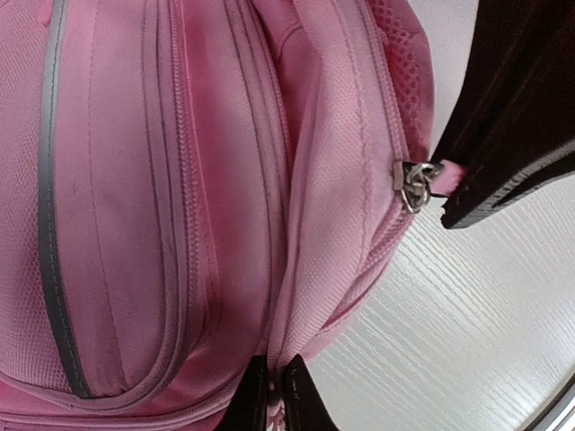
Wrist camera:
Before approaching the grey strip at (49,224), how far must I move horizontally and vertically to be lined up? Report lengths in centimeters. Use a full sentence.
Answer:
The in-plane displacement between the gripper axis and the grey strip at (49,224) amounts to 9.6cm left and 3.8cm up.
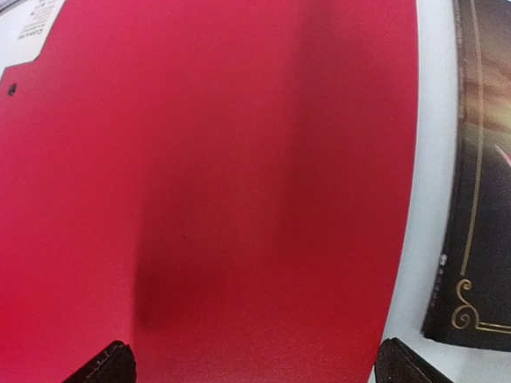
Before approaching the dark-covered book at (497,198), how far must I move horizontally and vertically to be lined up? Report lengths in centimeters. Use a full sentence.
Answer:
The in-plane displacement between the gripper axis and the dark-covered book at (497,198) amounts to 8.3cm right and 5.3cm up.
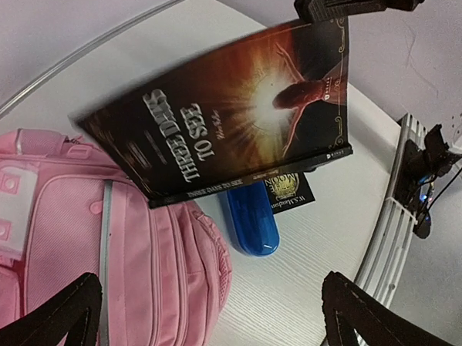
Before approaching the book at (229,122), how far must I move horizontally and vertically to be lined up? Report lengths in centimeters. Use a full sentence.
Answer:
The in-plane displacement between the gripper axis and the book at (229,122) amounts to 1.1cm right and 2.2cm up.
